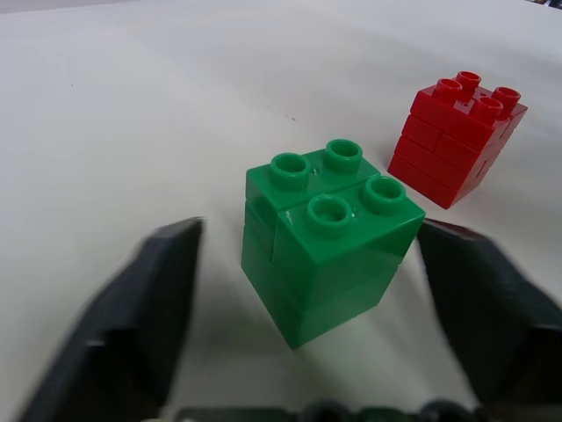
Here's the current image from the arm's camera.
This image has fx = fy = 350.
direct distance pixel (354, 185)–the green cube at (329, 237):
2.0 centimetres
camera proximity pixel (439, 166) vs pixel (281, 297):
pixel (281, 297)
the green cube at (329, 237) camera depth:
7.5 centimetres
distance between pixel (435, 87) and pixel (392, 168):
3.7 centimetres
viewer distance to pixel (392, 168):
15.4 centimetres
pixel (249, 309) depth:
10.2 centimetres
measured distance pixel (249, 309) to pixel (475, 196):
11.4 centimetres
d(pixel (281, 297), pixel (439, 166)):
8.8 centimetres
